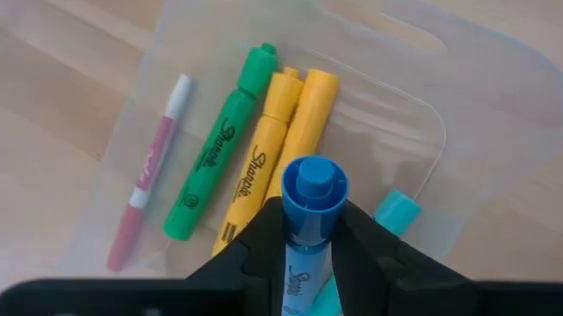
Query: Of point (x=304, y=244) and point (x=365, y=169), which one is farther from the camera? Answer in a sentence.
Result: When point (x=365, y=169) and point (x=304, y=244) are compared by camera distance, the farther is point (x=365, y=169).
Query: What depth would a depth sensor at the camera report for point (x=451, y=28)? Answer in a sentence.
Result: From where the picture was taken, point (x=451, y=28) is about 18.2 centimetres away.
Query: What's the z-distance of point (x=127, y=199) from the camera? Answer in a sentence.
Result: In camera coordinates, point (x=127, y=199) has a depth of 22.3 centimetres.
